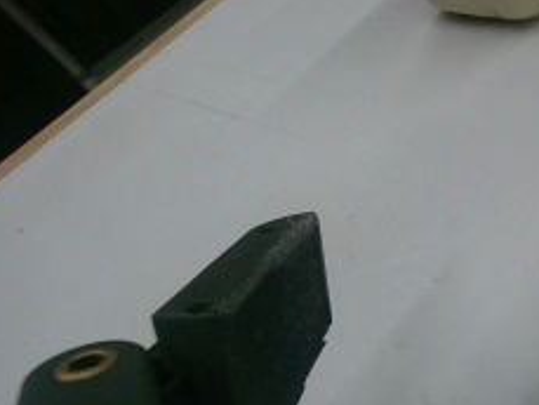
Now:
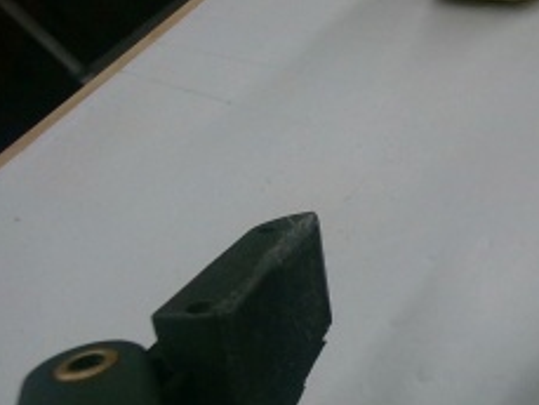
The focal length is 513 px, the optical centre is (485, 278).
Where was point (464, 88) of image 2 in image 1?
[467, 107]
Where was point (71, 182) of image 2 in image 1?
[74, 192]
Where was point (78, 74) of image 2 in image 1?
[80, 76]
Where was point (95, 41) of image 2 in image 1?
[97, 45]
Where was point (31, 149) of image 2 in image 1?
[35, 158]
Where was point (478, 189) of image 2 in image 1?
[481, 210]
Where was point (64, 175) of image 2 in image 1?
[67, 185]
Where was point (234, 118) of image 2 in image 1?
[238, 132]
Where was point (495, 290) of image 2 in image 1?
[496, 312]
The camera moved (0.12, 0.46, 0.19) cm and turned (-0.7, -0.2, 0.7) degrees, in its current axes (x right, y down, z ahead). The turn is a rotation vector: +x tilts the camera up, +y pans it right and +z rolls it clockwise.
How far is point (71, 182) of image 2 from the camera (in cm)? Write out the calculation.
Match in image 1: (74, 192)
Lens distortion: small
Without the rotation = (74, 192) rotated by (0.7, 0.2, -0.7) degrees = (75, 191)
Disparity in y = 191 - 182 = 9 px, too small to triangulate
Depth by eye ≈ 27.5 cm
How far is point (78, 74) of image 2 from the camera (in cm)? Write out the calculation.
Match in image 1: (80, 76)
Lens distortion: small
Without the rotation = (80, 76) rotated by (0.7, 0.2, -0.7) degrees = (78, 74)
Disparity in x = 78 - 78 = 0 px, too small to triangulate
Depth by eye ≈ 130.1 cm
